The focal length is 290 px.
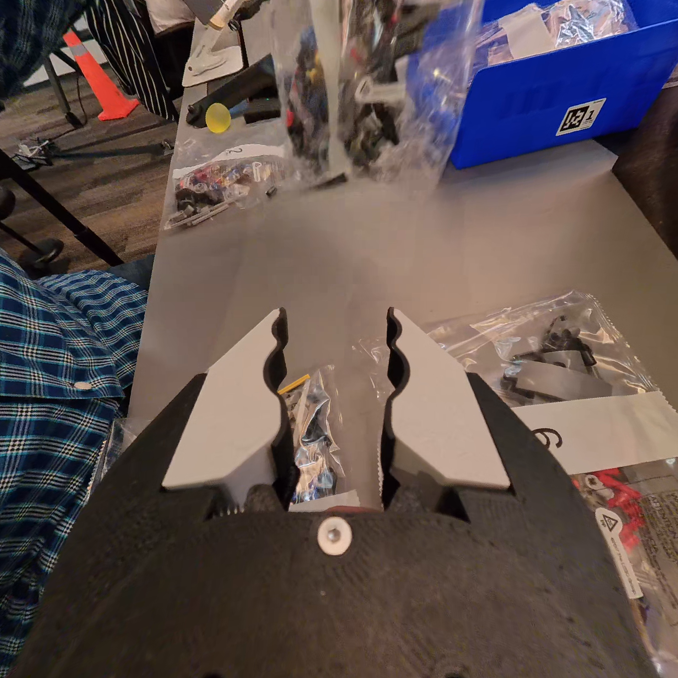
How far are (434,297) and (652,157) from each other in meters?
0.245

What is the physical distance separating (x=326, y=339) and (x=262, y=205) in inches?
9.60

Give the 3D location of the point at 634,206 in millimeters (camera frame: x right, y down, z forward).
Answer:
(300, -134, 291)

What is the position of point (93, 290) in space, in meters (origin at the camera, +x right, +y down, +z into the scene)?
(-0.305, -0.060, 0.355)

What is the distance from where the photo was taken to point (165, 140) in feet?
7.210

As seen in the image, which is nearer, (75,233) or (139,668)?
(139,668)

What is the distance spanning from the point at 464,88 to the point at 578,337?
197 millimetres

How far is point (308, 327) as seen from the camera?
0.279 m

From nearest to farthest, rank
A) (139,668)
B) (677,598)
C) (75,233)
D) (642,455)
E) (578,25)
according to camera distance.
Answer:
(139,668) → (677,598) → (642,455) → (578,25) → (75,233)

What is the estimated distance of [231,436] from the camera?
71 mm

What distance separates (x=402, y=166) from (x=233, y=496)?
0.244 metres

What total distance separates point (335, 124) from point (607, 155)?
0.345 metres

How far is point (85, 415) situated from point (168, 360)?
78 mm

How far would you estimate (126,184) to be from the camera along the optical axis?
2.011 m

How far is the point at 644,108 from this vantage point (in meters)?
0.330

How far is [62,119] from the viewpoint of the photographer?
2.845 m

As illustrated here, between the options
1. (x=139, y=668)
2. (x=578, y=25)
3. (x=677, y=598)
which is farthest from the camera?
(x=578, y=25)

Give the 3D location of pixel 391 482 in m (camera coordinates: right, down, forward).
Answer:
(0.035, 0.096, 0.192)

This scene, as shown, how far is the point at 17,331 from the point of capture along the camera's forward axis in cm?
20.1

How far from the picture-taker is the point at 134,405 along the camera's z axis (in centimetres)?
26.5

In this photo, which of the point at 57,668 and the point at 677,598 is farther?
the point at 677,598

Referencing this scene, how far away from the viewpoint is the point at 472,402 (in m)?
0.082

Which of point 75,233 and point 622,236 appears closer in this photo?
point 622,236
